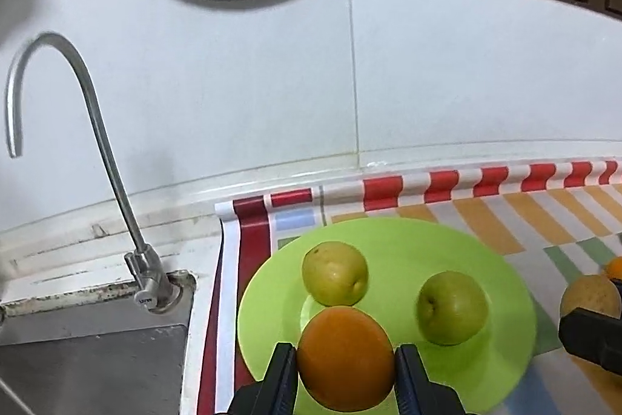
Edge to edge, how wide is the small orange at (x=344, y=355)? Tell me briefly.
3.1 centimetres or so.

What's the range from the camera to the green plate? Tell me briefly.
33.2 centimetres or so.

